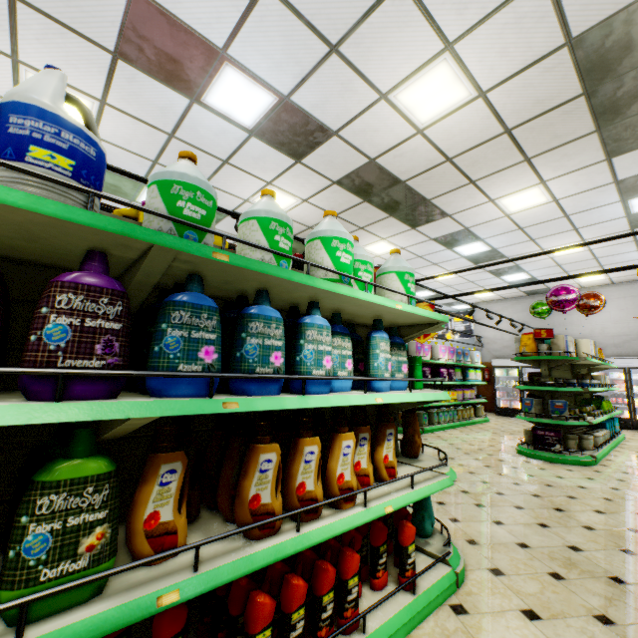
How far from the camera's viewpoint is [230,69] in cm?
381

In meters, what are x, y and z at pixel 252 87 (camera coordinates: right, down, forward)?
(-0.84, -2.94, 4.04)

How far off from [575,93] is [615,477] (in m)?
5.60

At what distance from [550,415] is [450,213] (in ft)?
14.7

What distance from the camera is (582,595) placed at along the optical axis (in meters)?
2.20

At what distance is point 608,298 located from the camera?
11617mm

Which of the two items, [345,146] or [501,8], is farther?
[345,146]

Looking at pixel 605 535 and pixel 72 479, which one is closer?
pixel 72 479

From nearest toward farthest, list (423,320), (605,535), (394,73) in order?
(423,320)
(605,535)
(394,73)

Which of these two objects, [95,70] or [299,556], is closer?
[299,556]

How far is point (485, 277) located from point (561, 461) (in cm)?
709

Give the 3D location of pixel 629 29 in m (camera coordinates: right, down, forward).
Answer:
(3.16, -2.95, 3.25)

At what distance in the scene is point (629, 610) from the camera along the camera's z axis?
2.07m

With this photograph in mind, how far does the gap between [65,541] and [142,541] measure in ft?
0.87

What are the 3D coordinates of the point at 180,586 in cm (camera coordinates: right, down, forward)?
(-46, 90, 107)

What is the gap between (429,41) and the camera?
343cm

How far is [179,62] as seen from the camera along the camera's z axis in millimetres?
3748

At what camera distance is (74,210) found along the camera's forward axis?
968 millimetres

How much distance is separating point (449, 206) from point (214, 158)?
4.71m

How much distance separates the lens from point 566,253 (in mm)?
8984

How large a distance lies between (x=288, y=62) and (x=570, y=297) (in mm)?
8275

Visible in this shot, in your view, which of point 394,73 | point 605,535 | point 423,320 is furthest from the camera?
point 394,73

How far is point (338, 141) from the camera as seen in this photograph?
4930 millimetres
